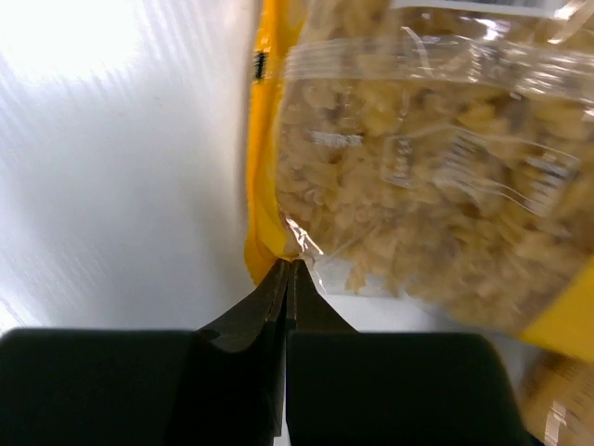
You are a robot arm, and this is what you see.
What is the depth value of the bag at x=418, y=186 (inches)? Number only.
5.0
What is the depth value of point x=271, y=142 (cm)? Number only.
13.4
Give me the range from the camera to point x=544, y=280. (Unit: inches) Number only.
4.9
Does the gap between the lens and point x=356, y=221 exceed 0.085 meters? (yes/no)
Yes.
